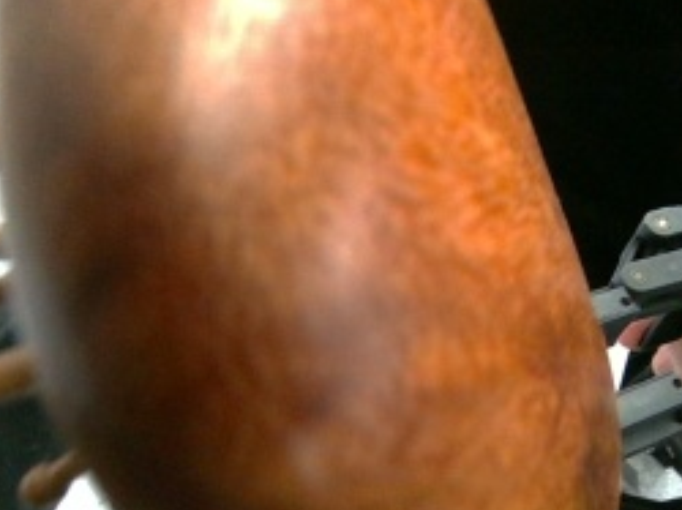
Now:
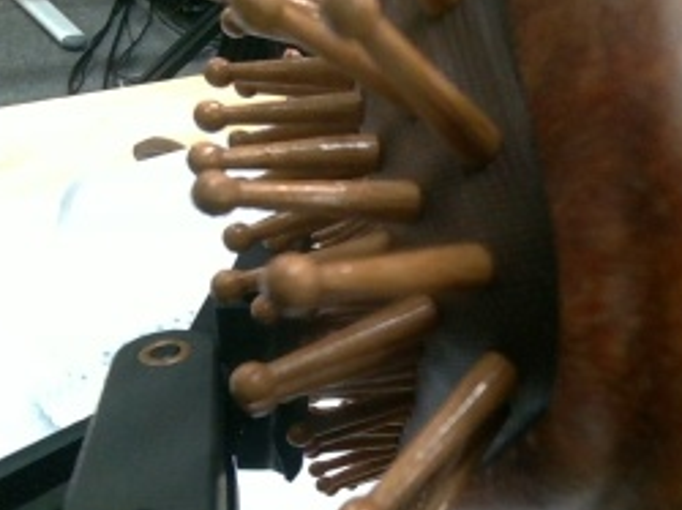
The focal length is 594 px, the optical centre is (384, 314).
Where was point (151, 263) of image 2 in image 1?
out of view
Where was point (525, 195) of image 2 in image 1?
moved
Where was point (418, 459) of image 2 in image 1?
moved
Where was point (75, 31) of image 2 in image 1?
out of view
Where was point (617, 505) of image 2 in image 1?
on the gripper
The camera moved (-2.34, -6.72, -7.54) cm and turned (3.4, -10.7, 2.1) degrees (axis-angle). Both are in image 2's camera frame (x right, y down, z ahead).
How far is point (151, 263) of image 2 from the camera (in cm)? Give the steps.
Match in image 1: out of view, so can't triangulate
Estimated depth ≈ 37.6 cm
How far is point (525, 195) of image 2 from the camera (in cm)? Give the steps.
Match in image 1: it moved, so can't triangulate
Estimated depth ≈ 6.4 cm
